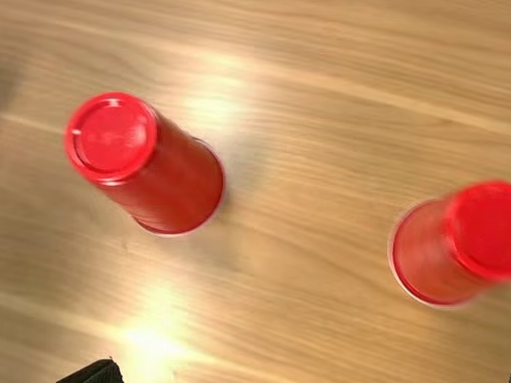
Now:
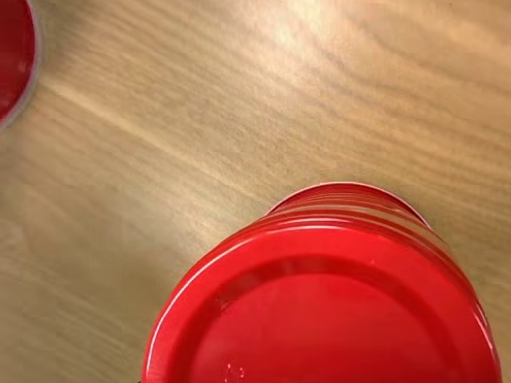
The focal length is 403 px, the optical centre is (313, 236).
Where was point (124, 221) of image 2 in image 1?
[49, 173]
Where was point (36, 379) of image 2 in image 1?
[9, 267]
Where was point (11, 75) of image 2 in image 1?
out of view
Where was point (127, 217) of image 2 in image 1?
[51, 171]
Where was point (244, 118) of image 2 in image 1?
hidden
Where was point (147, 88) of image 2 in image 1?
[54, 107]
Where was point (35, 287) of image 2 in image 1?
[4, 218]
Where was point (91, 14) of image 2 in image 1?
[21, 79]
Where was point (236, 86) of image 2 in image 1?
hidden
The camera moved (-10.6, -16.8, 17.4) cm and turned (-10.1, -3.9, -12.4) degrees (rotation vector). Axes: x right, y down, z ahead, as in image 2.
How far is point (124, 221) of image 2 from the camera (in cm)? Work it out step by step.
Same point in image 1: (49, 173)
Lens distortion: small
Corrected for the turn = (49, 173) rotated by (10.1, 3.9, 12.4) degrees = (100, 48)
Parallax in y = 48 - 221 = -173 px
Pixels from centre = 48 - 236 = -188 px
Depth = (focal length * move down - pixels from centre * move ahead) / parallax = (403 * (-16.8) - (-188) * 17.4) / (-173) = (-6770.4 - (-3271.2)) / (-173) = -3499.2 / (-173) = 20.2 cm
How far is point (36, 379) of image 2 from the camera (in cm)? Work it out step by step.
Same point in image 1: (9, 267)
Lens distortion: too large to triangulate
Depth: about 20.3 cm
